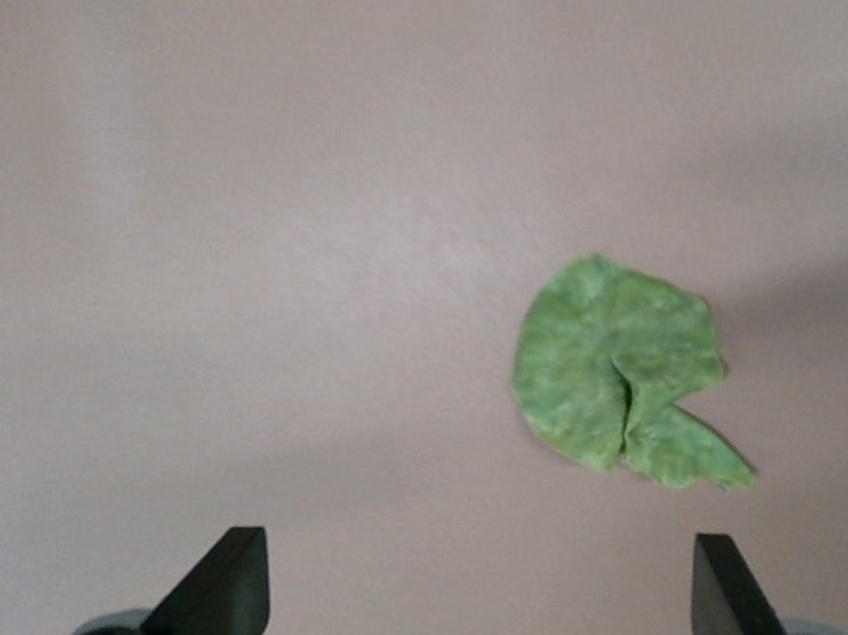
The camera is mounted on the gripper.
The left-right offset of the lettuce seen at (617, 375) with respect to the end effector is 6 centimeters right.
